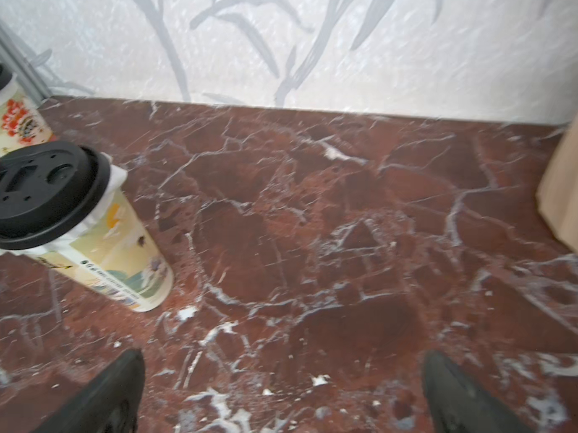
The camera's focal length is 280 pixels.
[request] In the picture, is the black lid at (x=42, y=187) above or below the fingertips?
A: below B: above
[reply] B
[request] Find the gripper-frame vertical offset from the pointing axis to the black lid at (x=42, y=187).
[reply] 0.8cm up
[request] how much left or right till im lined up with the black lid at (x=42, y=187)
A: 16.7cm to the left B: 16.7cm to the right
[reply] A
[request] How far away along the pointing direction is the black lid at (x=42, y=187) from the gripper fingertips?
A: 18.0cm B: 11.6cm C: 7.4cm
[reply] B
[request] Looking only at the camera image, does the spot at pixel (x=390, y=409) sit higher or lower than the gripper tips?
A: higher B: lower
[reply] B
